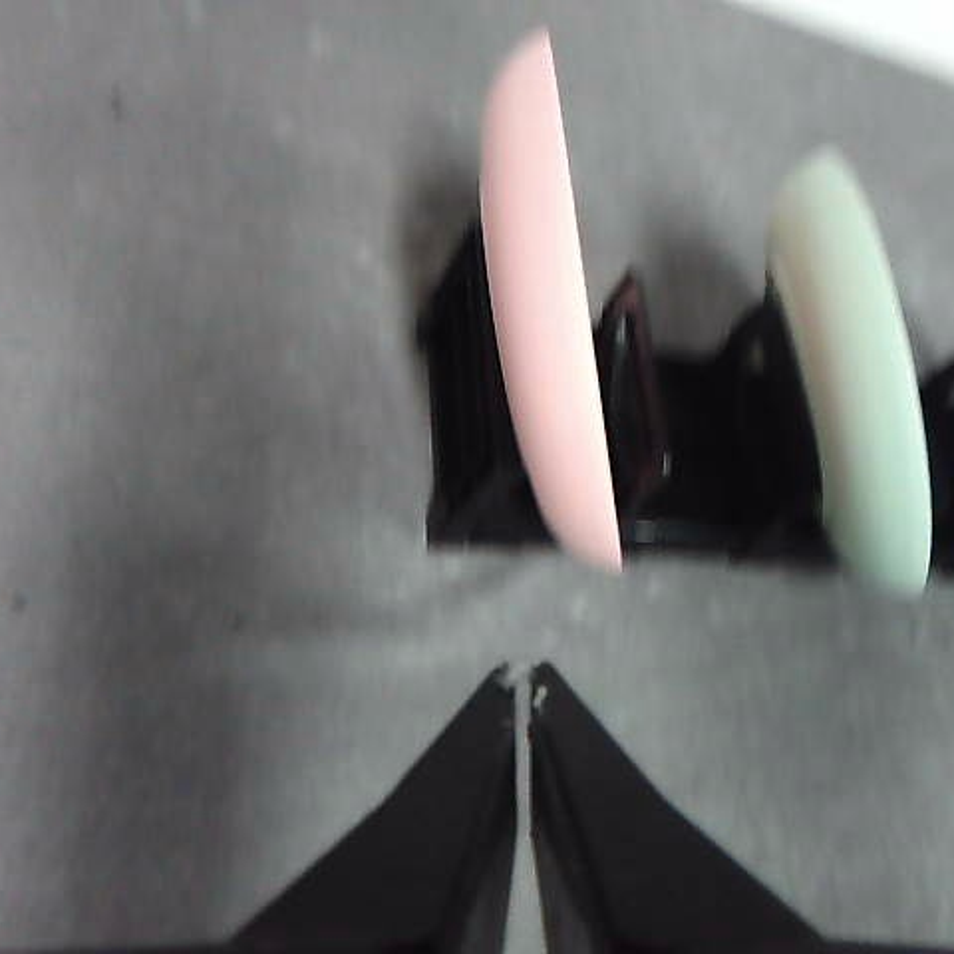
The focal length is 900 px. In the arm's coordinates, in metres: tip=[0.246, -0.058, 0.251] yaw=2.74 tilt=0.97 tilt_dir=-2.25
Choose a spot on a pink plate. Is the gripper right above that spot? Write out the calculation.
Pink plate: pixel (547, 299)
Spot straight below the gripper: (277, 906)
Error right in the image: about 0.036 m
Error up in the image: about 0.148 m
Image right, in the arm's axes = (cos(yaw), sin(yaw)) = (cos(2.74), sin(2.74)) = (-0.920, 0.391)
Image up, in the arm's axes = (-sin(yaw), cos(yaw)) = (-0.391, -0.920)
Move = error right * image right + error up * image up = 0.036 * (-0.920, 0.391) + 0.148 * (-0.391, -0.920) = (-0.091, -0.122) m
New position = tip + move = (0.246, -0.058) + (-0.091, -0.122) = (0.155, -0.180) m
Distance to move = sqrt((-0.091)^2 + (-0.122)^2) = 0.152 m
Lined up (within 0.02 m)? 0.152 >= 0.02, so no
